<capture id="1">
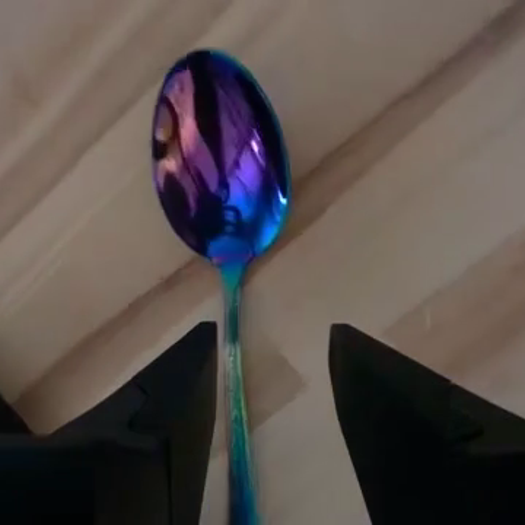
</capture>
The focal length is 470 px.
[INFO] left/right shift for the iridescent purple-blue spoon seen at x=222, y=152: Left by 1.4cm.
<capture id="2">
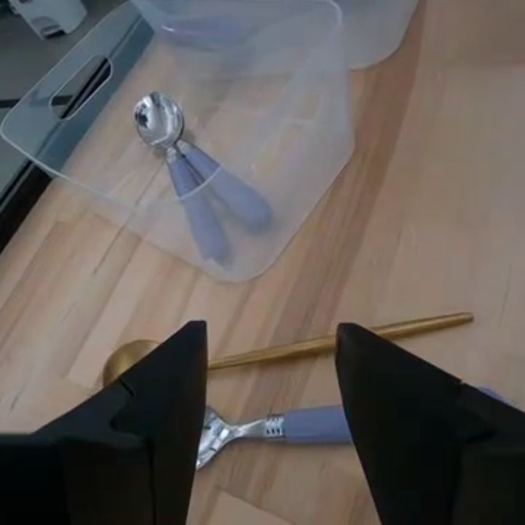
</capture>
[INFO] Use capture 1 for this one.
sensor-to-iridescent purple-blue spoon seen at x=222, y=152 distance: 13.8cm.
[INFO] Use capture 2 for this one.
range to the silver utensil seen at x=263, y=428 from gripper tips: 11.0cm.
